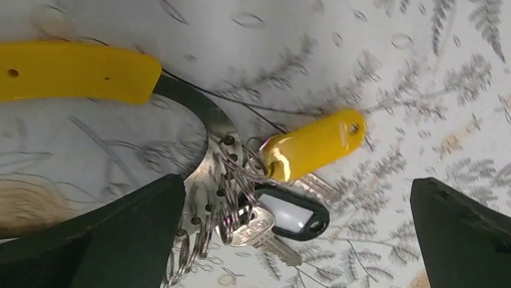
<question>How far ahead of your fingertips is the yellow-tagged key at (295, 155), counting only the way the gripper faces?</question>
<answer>14 mm</answer>
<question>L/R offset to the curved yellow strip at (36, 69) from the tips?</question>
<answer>77 mm left</answer>
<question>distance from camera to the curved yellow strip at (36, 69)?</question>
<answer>116 mm</answer>
